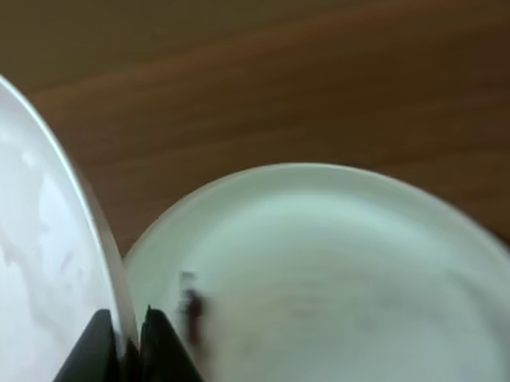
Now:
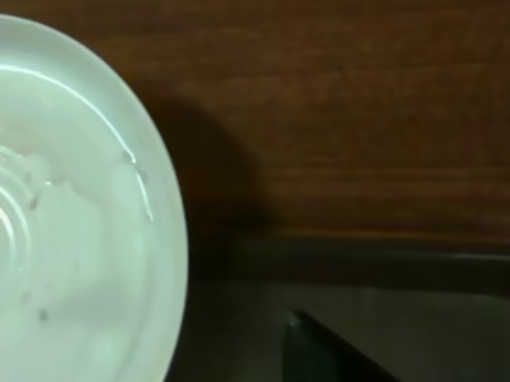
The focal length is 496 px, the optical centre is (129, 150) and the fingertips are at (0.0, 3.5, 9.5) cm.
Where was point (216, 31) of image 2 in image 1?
[465, 155]
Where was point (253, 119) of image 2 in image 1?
out of view
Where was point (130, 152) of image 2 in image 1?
[453, 268]
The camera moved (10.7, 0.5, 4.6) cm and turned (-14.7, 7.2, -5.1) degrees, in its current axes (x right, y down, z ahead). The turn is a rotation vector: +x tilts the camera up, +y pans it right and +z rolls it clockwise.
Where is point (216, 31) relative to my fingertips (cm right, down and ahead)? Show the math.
Match in image 1: (465, 155)
Lens distortion: small
With the camera's turn undone = (465, 155) rotated by (14.7, -7.2, 5.1) degrees = (391, 56)
Shift in x = 391 - 216 = 175 px
Pixels from centre = 391 - 129 = 262 px
Depth = (focal length * move right - pixels from centre * move ahead) / shift = (496 * 10.7 - 262 * 4.6) / 175 = (5307.2 - 1205.2) / 175 = 4102 / 175 = 23.4 cm
Right of the camera = (x - centre x) * depth / focal length = (216 - 129) * 23.4 / 496 = 4.1 cm
Down from the camera = (y - centre y) * depth / focal length = (31 - 150) * 23.4 / 496 = -5.6 cm
Offset = (right, down, depth) - fingertips = (4.1, -5.6, 23.4) - (0.0, 3.5, 9.5) = (4.1, -9.1, 13.9) cm
Between the fingers? no
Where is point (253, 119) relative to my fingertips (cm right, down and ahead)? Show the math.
Match in image 1: out of view, so can't triangulate
Depth: about 20.9 cm
Right of the camera = (x - centre x) * depth / focal length = (253 - 129) * 20.9 / 496 = 5.2 cm
Down from the camera = (y - centre y) * depth / focal length = (119 - 150) * 20.9 / 496 = -1.3 cm
Offset = (right, down, depth) - fingertips = (5.2, -1.3, 20.9) - (0.0, 3.5, 9.5) = (5.2, -4.8, 11.4) cm
Between the fingers? no
